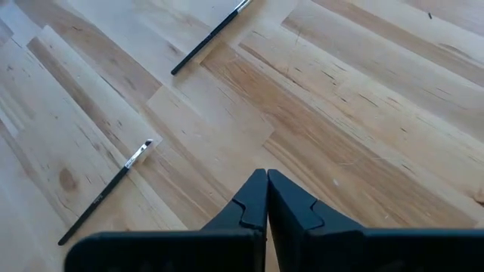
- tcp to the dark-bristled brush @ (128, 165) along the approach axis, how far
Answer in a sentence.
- The forward offset of the dark-bristled brush @ (128, 165) from the gripper's fingertips along the approach axis is 138mm.
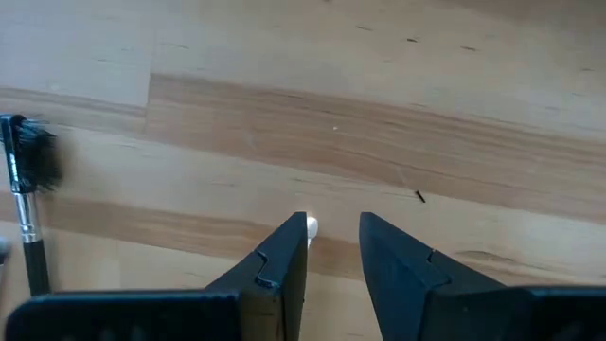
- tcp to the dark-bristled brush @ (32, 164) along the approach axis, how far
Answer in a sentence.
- The forward offset of the dark-bristled brush @ (32, 164) from the gripper's fingertips along the approach axis is 14mm.
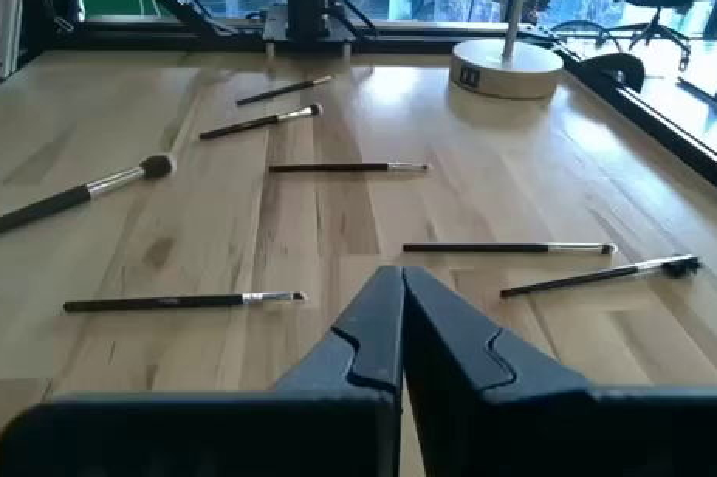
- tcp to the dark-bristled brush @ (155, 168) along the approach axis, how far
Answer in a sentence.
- The forward offset of the dark-bristled brush @ (155, 168) from the gripper's fingertips along the approach axis is 306mm.
